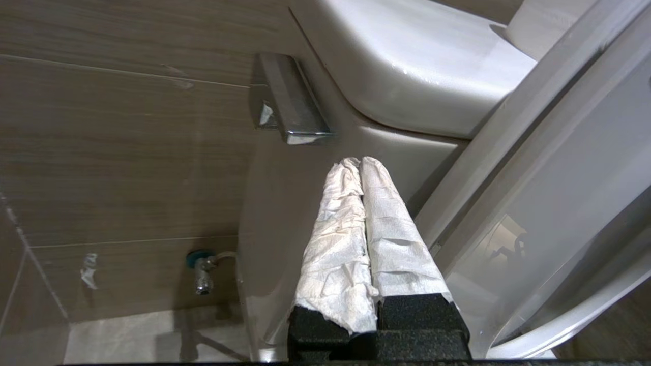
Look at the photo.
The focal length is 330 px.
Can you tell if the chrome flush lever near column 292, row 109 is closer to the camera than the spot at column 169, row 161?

yes

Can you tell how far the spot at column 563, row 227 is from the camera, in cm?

16.8 cm

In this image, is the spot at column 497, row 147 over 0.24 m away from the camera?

no

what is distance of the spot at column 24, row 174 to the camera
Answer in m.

0.398 m

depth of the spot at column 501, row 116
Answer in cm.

14.6 cm

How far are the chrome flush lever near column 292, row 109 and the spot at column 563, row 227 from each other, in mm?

153 mm

